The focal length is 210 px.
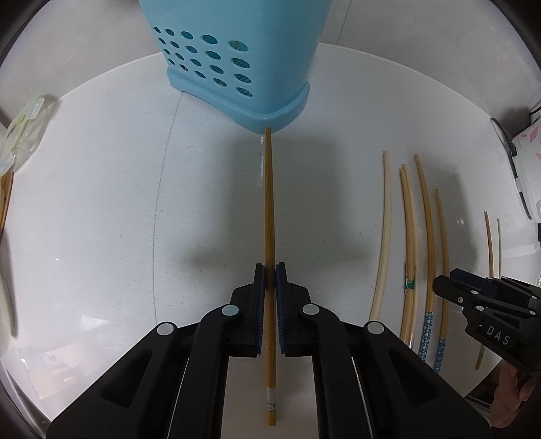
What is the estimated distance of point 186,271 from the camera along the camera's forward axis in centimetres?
14.7

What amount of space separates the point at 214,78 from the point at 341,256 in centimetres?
17.6

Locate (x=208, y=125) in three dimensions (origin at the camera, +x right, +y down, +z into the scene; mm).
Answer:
(-55, -91, 174)

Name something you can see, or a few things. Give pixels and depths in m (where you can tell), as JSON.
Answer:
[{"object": "clear plastic bag", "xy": [24, 135]}, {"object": "brown chopstick", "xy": [269, 203], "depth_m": 0.144}, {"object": "blue perforated utensil holder", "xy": [237, 68], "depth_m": 0.112}]

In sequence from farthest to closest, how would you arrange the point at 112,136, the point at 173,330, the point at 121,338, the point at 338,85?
1. the point at 338,85
2. the point at 112,136
3. the point at 121,338
4. the point at 173,330

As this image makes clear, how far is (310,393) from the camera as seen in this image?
0.422 feet

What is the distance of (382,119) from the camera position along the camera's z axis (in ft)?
0.611

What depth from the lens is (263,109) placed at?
14.9 cm

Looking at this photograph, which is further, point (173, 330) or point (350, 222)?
point (350, 222)

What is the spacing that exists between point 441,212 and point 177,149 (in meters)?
0.273

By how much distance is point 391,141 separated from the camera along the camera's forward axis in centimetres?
18.0

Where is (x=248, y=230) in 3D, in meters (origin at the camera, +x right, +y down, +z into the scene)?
(-0.015, 0.006, 0.155)

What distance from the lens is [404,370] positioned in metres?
0.044

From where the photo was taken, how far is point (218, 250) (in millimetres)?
151

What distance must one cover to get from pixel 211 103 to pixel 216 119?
0.057 ft

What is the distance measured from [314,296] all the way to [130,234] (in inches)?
6.28

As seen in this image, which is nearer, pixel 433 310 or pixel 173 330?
pixel 173 330

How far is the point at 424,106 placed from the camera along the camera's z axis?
201 millimetres
